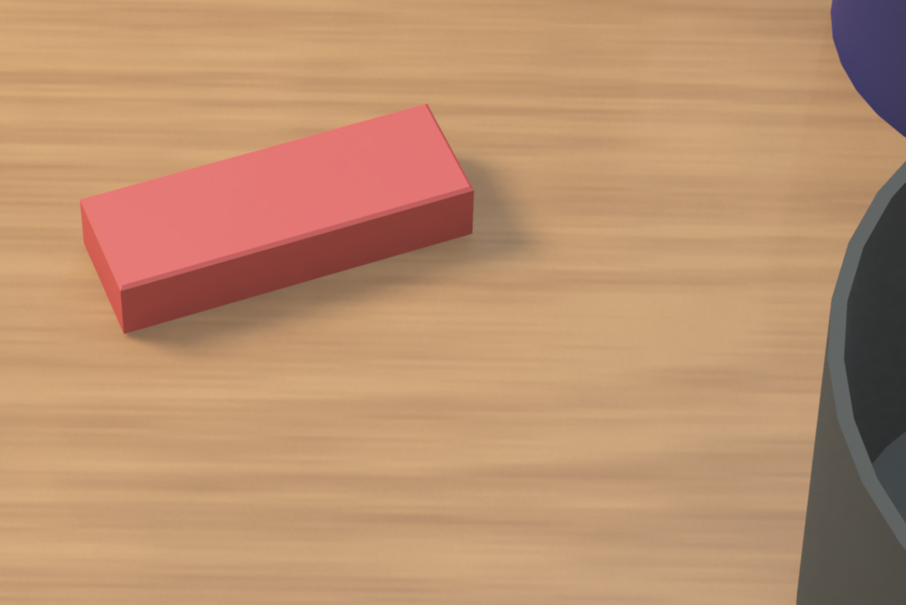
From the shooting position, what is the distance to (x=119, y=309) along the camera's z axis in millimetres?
775

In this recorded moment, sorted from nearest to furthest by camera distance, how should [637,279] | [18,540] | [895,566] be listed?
[895,566] < [18,540] < [637,279]

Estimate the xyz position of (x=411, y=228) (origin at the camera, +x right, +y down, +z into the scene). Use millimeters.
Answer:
(-9, -17, 791)

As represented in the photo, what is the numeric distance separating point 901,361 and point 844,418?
0.309ft

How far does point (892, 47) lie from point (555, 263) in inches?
3.69

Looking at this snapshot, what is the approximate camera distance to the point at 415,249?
2.615 feet

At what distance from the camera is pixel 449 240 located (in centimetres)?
80.0

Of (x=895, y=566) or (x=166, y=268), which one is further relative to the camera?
(x=166, y=268)

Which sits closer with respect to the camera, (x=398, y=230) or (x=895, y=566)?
(x=895, y=566)

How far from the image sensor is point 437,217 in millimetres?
791

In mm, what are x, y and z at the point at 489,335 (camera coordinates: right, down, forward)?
(8, 7, 782)

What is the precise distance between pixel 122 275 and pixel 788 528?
0.509 ft

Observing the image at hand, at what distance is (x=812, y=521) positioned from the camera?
0.69 metres

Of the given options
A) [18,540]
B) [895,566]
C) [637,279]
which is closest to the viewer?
[895,566]

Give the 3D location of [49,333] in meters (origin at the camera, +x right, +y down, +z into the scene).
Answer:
(-0.090, 0.007, 0.780)

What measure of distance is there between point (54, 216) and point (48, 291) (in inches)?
0.89

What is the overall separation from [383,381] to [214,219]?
0.172 feet

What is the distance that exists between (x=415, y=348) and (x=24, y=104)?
11.7 cm

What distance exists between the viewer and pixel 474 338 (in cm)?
78.2

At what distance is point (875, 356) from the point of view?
723 millimetres

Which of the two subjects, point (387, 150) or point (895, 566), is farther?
point (387, 150)

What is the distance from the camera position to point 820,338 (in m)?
0.78

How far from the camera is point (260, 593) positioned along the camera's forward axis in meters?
0.74
